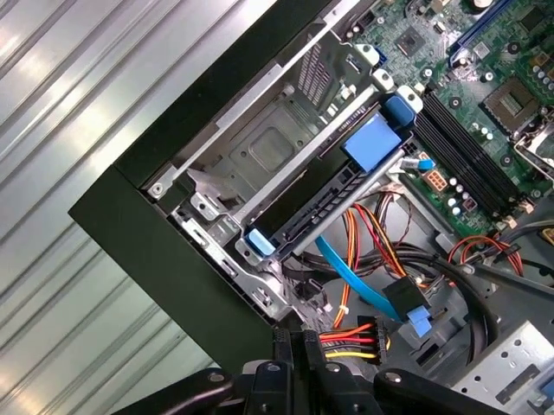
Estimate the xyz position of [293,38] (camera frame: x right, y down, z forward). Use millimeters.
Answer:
(9, -88, 173)

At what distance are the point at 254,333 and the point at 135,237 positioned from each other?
0.266 ft

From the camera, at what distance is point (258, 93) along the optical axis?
0.589ft

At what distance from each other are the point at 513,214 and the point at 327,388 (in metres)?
0.300

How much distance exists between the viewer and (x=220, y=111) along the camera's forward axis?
175mm

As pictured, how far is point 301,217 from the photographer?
7.82 inches

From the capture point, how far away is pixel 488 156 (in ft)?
1.068

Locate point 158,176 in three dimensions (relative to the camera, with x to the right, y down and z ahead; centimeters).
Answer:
(-6.2, -1.9, 18.1)

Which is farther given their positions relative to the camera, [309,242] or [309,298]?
[309,298]

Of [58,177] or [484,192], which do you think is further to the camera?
[58,177]

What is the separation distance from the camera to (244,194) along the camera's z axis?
0.347m

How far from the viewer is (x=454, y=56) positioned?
1.050 ft

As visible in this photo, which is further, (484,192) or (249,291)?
(484,192)

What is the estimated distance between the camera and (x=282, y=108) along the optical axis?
34.3cm

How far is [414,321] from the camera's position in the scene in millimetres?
144

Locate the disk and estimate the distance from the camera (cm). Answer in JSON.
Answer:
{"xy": [346, 185], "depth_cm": 19.8}

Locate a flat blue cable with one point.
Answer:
[355,280]

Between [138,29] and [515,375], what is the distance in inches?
16.40

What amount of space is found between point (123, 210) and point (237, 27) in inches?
9.81
